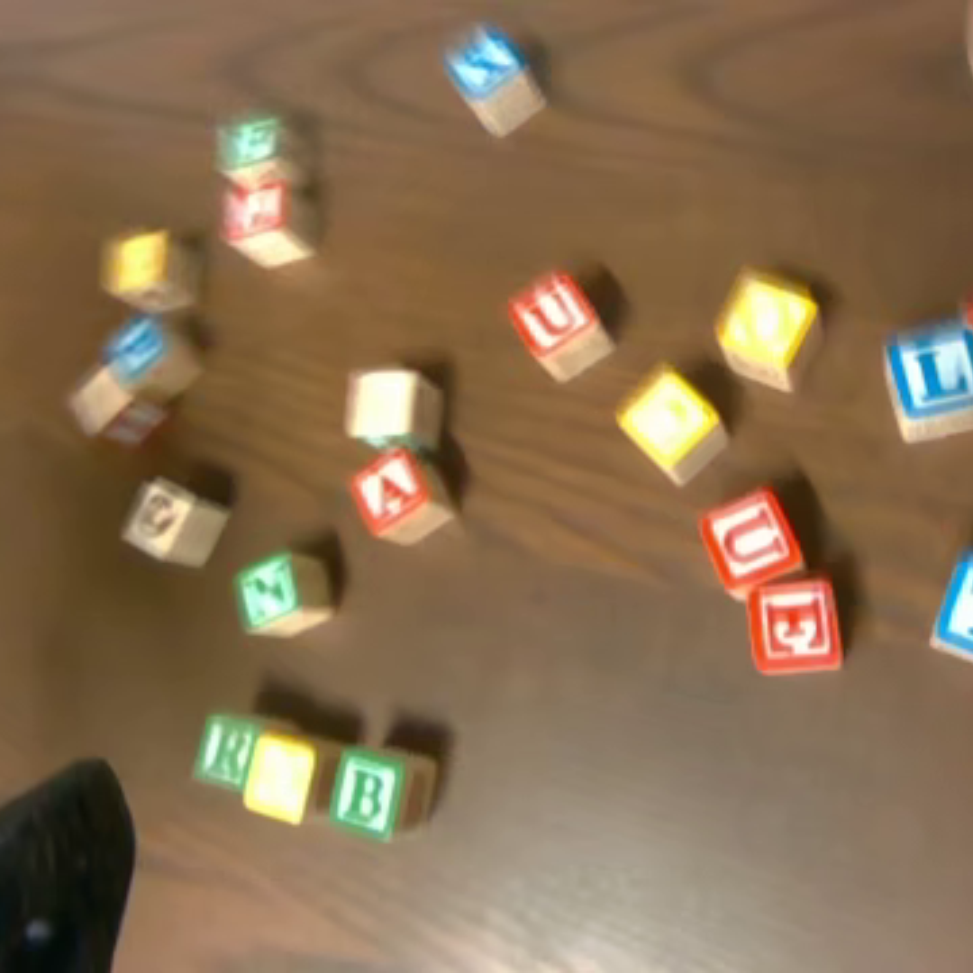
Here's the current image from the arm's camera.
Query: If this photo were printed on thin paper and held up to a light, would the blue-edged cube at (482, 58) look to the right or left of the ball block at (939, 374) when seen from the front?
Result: left
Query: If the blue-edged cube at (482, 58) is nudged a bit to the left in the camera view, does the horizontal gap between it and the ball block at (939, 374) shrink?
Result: no
